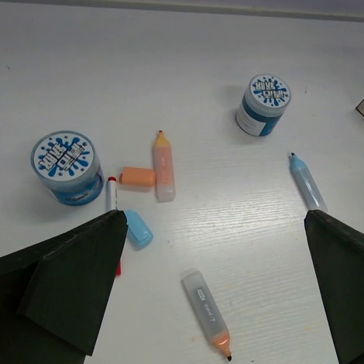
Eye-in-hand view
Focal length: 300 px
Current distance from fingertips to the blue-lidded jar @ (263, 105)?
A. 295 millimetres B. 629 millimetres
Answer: A. 295 millimetres
